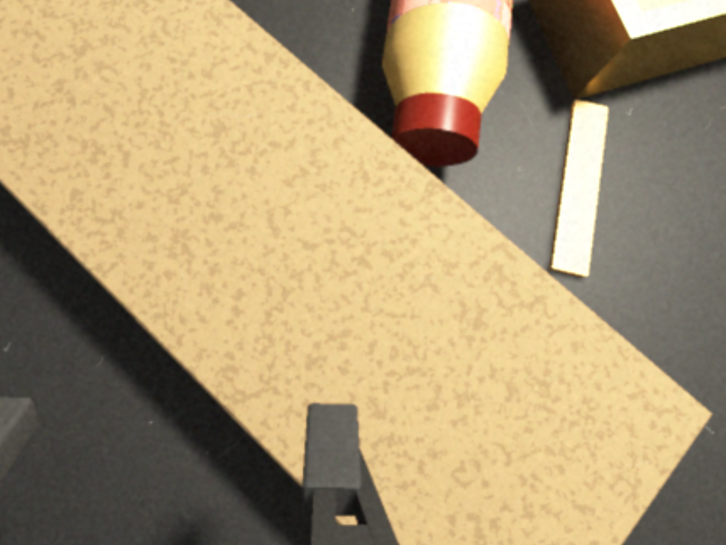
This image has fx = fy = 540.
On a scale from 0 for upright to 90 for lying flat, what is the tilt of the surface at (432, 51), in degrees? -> Roughly 58°
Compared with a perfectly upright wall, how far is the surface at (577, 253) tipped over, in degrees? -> Roughly 90°
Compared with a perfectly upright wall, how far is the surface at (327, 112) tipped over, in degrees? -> Roughly 90°
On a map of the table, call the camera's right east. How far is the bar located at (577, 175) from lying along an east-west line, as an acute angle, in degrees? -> Roughly 77°
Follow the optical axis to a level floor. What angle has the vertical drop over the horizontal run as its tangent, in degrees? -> Roughly 78°
